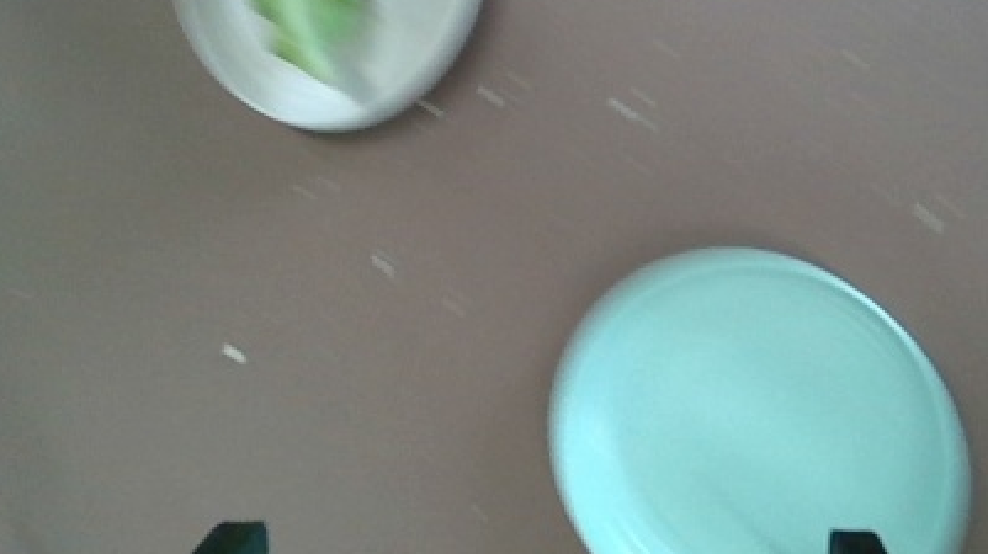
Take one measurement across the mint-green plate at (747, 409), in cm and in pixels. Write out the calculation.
Actual span ≈ 19.8 cm
Edges: (584, 540), (927, 361)
Span in the image = sqrt((927 - 584)^2 + (540 - 361)^2) = 387 px
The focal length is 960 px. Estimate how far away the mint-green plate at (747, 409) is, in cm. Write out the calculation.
Distance = focal length * actual span / span in the image = 960 * 19.8 / 387 = 49.1 cm
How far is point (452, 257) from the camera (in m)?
0.537
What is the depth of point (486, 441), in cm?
53.8
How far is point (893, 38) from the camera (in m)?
0.450
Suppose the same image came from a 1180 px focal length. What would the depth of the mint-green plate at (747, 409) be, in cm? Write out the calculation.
Distance = focal length * actual span / span in the image = 1180 * 19.8 / 387 = 60.4 cm
